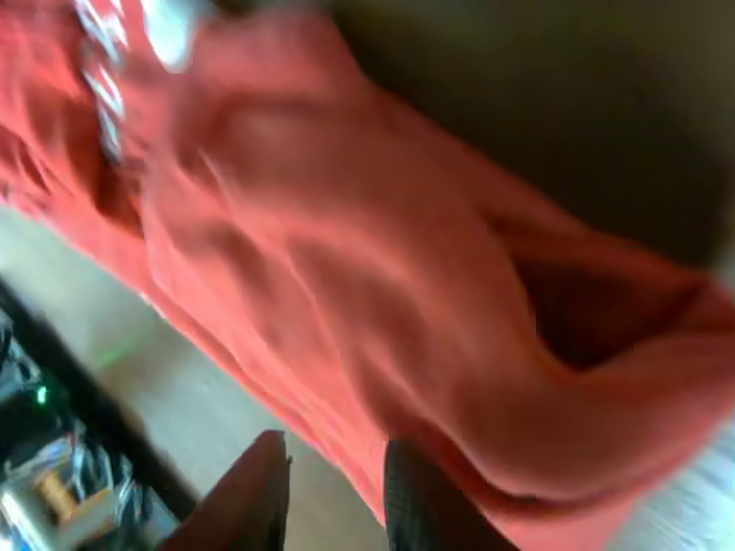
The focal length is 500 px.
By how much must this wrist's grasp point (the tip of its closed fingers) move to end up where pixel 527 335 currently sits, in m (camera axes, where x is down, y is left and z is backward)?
(-0.022, -0.040, -0.014)

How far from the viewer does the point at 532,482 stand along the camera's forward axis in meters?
0.106

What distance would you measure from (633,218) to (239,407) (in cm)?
24.5

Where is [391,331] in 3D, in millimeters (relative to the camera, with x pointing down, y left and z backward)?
(14, -6, -121)

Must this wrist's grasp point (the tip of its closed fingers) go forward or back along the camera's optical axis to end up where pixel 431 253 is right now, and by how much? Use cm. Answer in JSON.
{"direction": "forward", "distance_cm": 2.1}

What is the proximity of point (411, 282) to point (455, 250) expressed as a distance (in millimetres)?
13

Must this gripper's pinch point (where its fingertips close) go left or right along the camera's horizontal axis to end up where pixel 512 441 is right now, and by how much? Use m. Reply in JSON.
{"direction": "right", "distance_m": 0.037}

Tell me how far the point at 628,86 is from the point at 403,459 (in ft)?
0.345

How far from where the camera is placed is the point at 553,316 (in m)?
0.125

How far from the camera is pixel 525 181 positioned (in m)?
0.147

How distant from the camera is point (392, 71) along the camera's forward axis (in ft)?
0.513

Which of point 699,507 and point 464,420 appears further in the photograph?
point 699,507

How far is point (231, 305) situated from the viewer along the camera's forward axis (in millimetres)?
163

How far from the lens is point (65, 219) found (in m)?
0.255

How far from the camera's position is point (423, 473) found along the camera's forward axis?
75 mm

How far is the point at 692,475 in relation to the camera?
14.9 centimetres

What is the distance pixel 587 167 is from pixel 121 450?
1.648 ft

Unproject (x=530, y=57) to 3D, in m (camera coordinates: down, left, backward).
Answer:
(-0.058, -0.043, -0.135)

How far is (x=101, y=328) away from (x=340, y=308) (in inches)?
13.66

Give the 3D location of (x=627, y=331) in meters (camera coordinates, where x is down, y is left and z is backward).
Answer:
(0.013, -0.060, -0.118)

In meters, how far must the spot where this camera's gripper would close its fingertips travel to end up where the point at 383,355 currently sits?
0.033

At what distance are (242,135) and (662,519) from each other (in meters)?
0.176

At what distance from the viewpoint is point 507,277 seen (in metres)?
0.112

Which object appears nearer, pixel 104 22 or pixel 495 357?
pixel 495 357

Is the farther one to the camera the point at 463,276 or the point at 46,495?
the point at 46,495

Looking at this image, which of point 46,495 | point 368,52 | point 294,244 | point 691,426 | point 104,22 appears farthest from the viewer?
point 46,495

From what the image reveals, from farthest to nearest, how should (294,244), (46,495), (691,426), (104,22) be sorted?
1. (46,495)
2. (104,22)
3. (294,244)
4. (691,426)
